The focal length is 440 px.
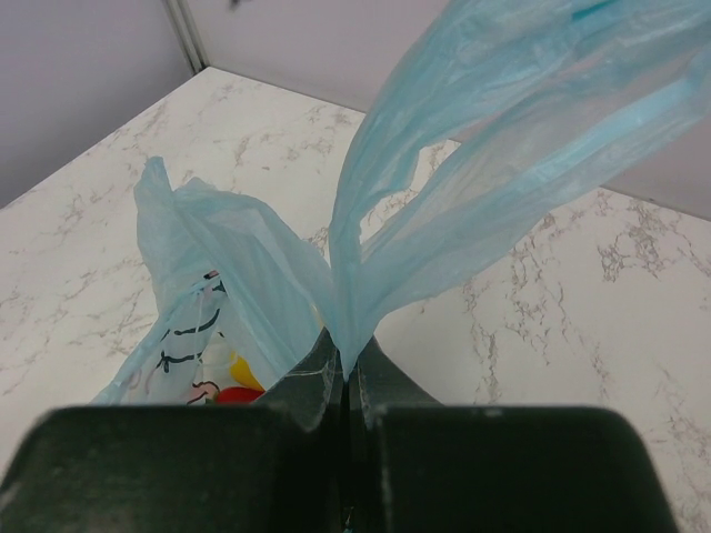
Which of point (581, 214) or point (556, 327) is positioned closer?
point (556, 327)

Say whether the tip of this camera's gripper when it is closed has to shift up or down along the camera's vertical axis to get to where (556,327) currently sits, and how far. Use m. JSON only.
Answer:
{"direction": "down", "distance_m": 0.038}

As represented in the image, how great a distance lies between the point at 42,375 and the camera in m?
0.443

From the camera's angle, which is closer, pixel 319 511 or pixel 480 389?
pixel 319 511

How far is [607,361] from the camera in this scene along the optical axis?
39.9 centimetres

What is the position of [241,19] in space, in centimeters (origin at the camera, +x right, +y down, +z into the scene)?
(-18.1, -40.2, 69.7)

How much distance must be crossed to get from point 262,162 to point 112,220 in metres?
0.214

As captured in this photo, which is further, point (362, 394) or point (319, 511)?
point (362, 394)

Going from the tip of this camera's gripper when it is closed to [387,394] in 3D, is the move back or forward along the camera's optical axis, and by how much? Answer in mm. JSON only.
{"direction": "back", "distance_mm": 66}

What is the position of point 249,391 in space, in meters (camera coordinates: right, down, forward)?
(-0.090, 0.107, 0.373)

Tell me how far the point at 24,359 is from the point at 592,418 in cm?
56.8

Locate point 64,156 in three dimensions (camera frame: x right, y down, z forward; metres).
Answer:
(-0.477, -0.185, 0.710)

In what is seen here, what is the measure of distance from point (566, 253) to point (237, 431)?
50.6 centimetres

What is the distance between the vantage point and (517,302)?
17.51 inches

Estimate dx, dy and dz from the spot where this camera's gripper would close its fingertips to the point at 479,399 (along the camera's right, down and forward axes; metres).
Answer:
(0.115, 0.098, 0.240)

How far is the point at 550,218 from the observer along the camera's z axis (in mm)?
509

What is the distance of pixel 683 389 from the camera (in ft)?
1.240

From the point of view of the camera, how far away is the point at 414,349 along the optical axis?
1.392 feet

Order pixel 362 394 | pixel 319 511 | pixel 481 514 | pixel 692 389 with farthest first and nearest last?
pixel 692 389 > pixel 362 394 > pixel 319 511 > pixel 481 514

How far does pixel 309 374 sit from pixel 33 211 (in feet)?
2.218

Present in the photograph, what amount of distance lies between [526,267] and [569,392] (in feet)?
0.462

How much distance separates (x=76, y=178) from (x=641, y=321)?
0.748m

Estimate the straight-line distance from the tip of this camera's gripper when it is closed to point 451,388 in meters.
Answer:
0.280

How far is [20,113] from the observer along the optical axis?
0.635 meters

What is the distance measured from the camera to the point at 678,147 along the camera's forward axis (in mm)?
469

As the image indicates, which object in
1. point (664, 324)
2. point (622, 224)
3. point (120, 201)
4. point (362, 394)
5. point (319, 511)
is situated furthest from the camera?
point (120, 201)

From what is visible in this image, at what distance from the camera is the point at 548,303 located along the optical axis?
0.441m
